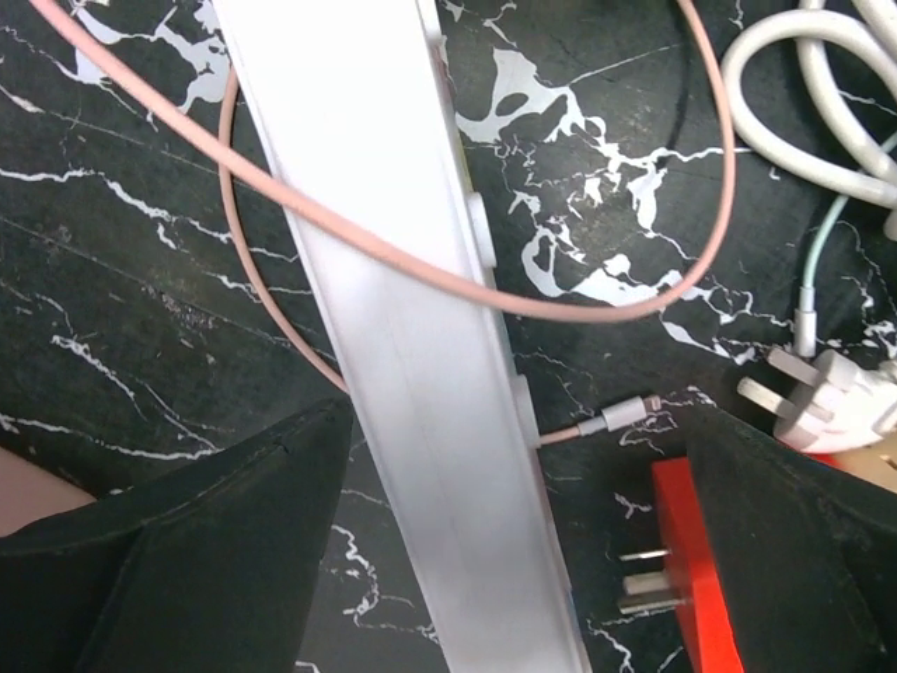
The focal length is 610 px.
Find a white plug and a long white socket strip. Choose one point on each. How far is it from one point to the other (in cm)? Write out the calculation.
White plug: pixel (848, 403), depth ≈ 18.8 cm
Long white socket strip: pixel (337, 63), depth ≈ 9.3 cm
Difference in the image plane ≈ 14.4 cm
Depth difference = 18.8 - 9.3 = 9.5 cm
Straight-line distance = √(difference in the image plane² + depth difference²) = √(14.4² + 9.5²) = 17.3 cm
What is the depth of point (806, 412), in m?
0.191
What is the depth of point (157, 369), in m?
0.185
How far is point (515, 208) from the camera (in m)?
0.186
